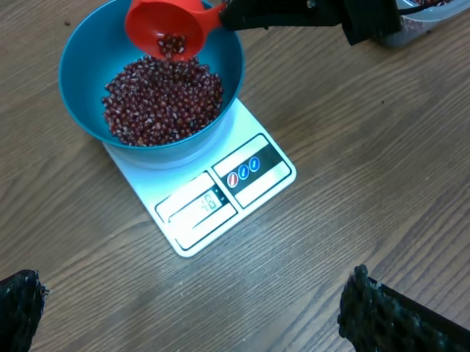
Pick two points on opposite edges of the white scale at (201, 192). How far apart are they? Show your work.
Physical size ≈ 15.1 cm
Opposite edges: (143, 204), (259, 124)
Size in the image = √((259 - 143)² + (204 - 124)²) = 141 px
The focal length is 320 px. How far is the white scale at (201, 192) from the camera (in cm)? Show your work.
Depth = focal length · physical size / size in the image = 320 · 15.1 / 141 = 34.3 cm
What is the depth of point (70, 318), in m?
0.32
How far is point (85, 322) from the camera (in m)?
0.32
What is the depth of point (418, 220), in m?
0.33
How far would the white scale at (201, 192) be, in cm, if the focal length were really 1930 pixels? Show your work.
Depth = focal length · physical size / size in the image = 1930 · 15.1 / 141 = 206.7 cm
